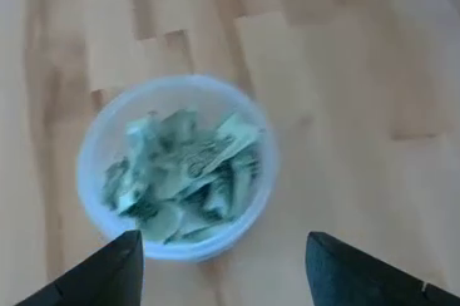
approach-axis distance from the gripper tips to the translucent round cup at <167, 94> = 14.2 cm
L/R of the translucent round cup at <167, 94> w.r.t. gripper = left
